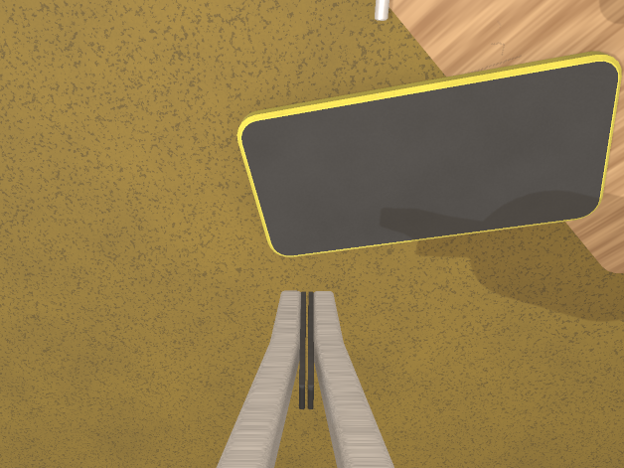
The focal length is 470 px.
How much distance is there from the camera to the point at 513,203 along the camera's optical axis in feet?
0.661

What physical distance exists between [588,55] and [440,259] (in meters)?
0.104

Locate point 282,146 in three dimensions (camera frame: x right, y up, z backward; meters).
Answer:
(-0.012, 0.035, -0.192)

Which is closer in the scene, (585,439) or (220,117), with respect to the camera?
(220,117)

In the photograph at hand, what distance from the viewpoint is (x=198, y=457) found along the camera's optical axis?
335 mm

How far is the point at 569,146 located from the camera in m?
0.187

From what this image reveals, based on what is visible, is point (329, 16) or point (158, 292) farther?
point (158, 292)

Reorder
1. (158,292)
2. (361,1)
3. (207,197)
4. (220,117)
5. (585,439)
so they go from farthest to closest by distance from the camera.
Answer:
1. (585,439)
2. (158,292)
3. (207,197)
4. (220,117)
5. (361,1)

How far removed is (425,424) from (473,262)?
130 mm

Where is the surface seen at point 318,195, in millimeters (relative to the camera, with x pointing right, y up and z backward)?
(3, 17, -204)

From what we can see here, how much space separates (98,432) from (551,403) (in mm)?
294

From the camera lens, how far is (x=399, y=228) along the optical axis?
0.693 ft

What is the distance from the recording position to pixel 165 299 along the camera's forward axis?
25.3cm

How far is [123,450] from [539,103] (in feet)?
1.102

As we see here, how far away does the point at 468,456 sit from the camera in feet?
1.050

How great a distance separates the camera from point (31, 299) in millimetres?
258

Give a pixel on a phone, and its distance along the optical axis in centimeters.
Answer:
(434, 156), 19.1 centimeters

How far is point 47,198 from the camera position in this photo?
22.1 centimetres
